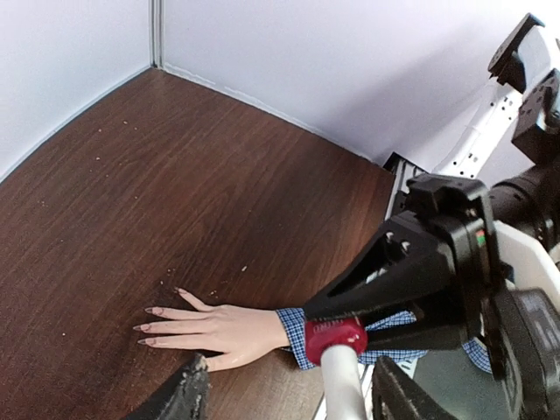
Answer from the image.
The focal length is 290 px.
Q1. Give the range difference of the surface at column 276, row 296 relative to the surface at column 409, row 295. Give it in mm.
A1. 296 mm more distance.

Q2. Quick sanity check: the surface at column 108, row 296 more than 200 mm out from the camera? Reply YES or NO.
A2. YES

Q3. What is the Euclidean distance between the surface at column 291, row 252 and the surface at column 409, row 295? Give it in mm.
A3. Looks like 347 mm.

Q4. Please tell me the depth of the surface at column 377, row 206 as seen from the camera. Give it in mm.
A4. 571 mm or so.

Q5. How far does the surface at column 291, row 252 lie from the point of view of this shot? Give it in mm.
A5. Looks like 470 mm.

